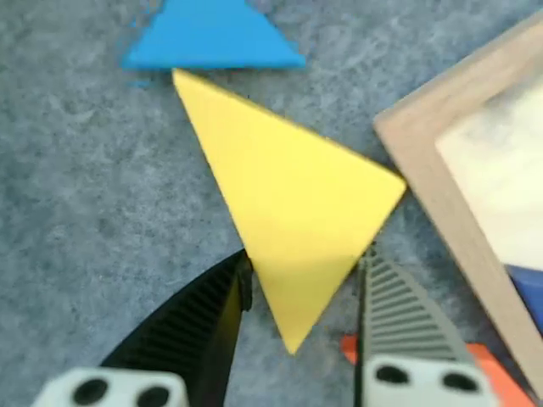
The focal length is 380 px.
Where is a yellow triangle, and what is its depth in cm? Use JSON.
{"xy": [293, 199], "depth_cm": 10.8}
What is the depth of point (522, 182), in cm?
10.6
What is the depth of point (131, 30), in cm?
9.9
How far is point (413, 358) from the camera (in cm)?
7.7
